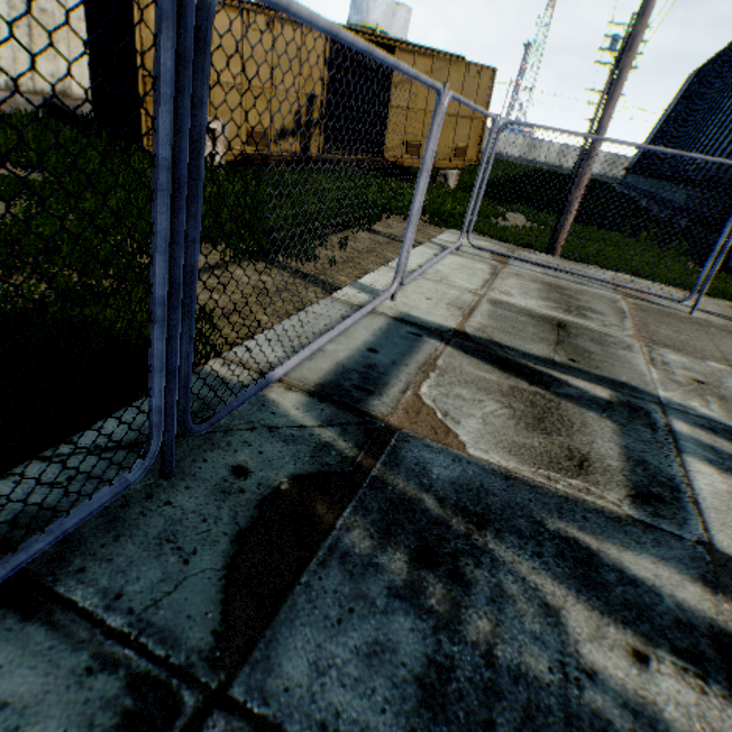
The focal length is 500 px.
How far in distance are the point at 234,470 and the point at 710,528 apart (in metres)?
2.84

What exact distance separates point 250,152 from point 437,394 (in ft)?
36.9

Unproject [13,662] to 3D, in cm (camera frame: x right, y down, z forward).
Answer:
(-117, 98, 159)

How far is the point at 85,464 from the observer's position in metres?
2.44

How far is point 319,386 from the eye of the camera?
364 centimetres

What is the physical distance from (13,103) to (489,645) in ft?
57.2

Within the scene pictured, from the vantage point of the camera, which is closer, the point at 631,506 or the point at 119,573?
the point at 119,573

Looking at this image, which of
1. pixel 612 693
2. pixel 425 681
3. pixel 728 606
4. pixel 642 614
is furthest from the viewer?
pixel 728 606

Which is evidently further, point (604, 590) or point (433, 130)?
point (433, 130)

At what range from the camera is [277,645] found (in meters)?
1.85

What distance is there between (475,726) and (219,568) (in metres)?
1.12

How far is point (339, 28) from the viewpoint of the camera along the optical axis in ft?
8.35

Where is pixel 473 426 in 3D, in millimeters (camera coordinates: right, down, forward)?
(753, 431, 3596)

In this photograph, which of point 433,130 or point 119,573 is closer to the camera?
point 119,573

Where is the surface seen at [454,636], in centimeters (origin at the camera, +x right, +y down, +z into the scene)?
(36, 110, 207)

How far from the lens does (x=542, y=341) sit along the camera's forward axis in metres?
5.55

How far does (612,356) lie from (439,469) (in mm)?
3419

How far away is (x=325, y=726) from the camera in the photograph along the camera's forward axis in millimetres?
1652

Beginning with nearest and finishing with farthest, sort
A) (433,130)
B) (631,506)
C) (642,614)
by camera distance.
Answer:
(642,614), (631,506), (433,130)

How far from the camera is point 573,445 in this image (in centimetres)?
366

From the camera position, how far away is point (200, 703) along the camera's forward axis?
162cm

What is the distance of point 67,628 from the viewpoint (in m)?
1.73

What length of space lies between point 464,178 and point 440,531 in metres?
22.7
